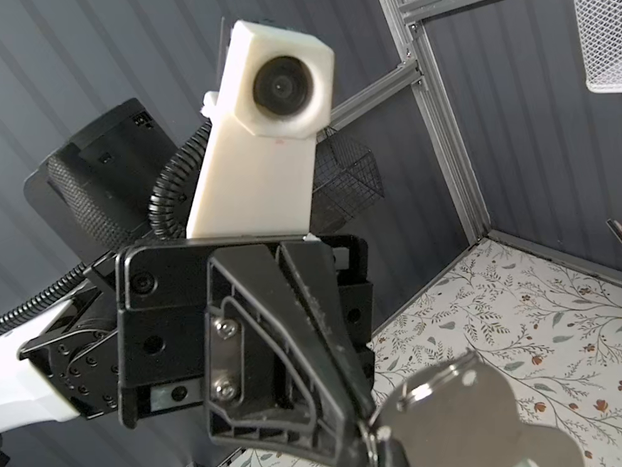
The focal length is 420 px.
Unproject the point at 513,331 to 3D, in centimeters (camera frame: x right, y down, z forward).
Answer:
(33.3, 15.0, 65.2)

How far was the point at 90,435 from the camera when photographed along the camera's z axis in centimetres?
76.1

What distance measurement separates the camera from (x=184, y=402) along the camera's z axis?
17.6 cm

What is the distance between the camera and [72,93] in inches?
24.99

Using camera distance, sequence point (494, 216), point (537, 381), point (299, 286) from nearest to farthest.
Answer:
point (299, 286) → point (537, 381) → point (494, 216)

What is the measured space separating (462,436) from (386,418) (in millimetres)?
23

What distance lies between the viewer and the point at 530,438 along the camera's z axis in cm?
11.4

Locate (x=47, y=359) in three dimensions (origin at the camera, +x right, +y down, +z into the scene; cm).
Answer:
(-14.6, 6.6, 26.7)

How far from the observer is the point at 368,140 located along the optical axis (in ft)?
2.619

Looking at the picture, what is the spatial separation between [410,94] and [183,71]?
411 mm

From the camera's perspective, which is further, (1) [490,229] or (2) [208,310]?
(1) [490,229]

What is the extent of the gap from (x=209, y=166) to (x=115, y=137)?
0.074m

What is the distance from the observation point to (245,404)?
151mm

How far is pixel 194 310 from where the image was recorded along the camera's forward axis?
0.531ft

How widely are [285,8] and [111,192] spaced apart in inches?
23.02

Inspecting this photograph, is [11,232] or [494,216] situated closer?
[11,232]

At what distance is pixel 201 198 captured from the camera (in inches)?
6.80
